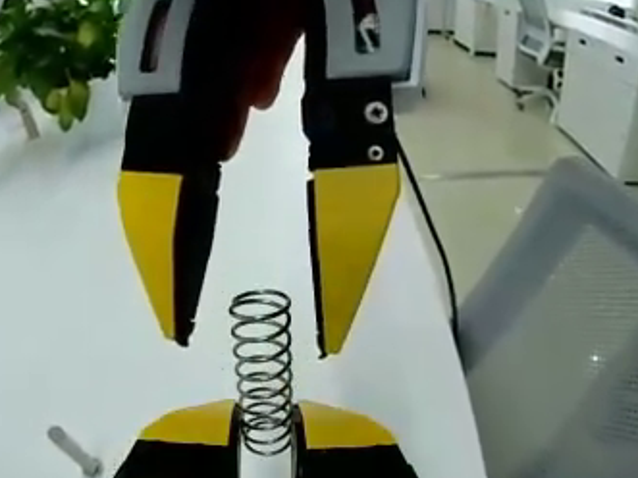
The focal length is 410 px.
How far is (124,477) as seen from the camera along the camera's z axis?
6.2cm

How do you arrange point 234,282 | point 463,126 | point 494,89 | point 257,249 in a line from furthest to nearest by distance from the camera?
point 494,89 > point 463,126 > point 257,249 > point 234,282

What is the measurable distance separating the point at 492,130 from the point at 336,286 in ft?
9.061

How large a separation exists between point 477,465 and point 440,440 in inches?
1.26

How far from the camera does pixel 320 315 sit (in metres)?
0.097

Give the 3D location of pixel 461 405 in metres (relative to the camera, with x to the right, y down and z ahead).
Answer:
(0.104, 0.119, 0.262)

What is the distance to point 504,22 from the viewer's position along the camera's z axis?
2874 mm

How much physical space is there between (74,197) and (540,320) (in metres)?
0.584

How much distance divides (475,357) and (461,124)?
2.560 metres

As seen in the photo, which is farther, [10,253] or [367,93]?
[10,253]

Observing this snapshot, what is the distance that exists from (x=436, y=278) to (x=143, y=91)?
12.90 inches

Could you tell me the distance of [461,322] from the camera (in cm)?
32.2

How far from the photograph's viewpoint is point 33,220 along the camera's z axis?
0.467 meters

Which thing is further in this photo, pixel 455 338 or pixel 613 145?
pixel 613 145

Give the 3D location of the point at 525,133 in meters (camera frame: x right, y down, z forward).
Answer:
(1.413, -0.683, 2.448)

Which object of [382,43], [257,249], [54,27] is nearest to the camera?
[382,43]

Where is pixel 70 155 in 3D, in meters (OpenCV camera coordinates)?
(-0.453, -0.151, 0.636)

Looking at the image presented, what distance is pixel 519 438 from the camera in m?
0.250

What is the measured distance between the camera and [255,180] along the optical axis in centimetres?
52.1

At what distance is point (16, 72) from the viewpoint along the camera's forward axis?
0.490 m

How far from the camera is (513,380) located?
0.274 meters

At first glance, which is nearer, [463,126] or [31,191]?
[31,191]

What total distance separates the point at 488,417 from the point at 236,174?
0.420m
